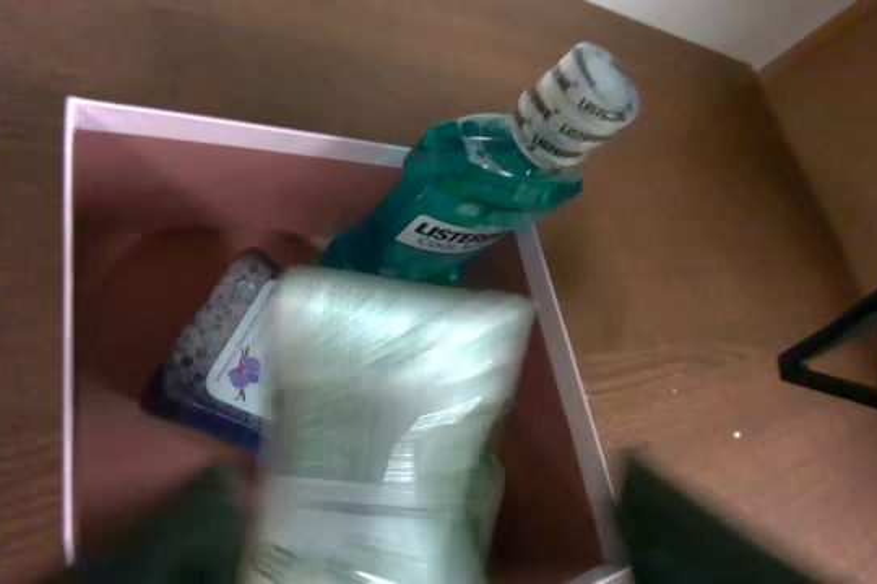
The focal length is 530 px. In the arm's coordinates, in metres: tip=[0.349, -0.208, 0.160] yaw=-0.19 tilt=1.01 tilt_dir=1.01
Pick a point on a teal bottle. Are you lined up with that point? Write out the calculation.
Teal bottle: pixel (494, 163)
Going straight down, the gripper lands at: (231, 519)
Offset right in the picture ~ 0.046 m
Offset up in the picture ~ 0.116 m
Picture right, in the arm's axes = (cos(yaw), sin(yaw)) = (cos(-0.19), sin(-0.19)) = (0.982, -0.189)
Picture up, in the arm's axes = (-sin(yaw), cos(yaw)) = (0.189, 0.982)
Move = offset right * picture right + offset up * picture up = 0.046 * (0.982, -0.189) + 0.116 * (0.189, 0.982) = (0.067, 0.105) m
New position = tip + move = (0.349, -0.208) + (0.067, 0.105) = (0.416, -0.103) m
Distance to move = sqrt(0.067**2 + 0.105**2) = 0.125 m
Lined up (within 0.02 m)? 0.125 >= 0.02, so no
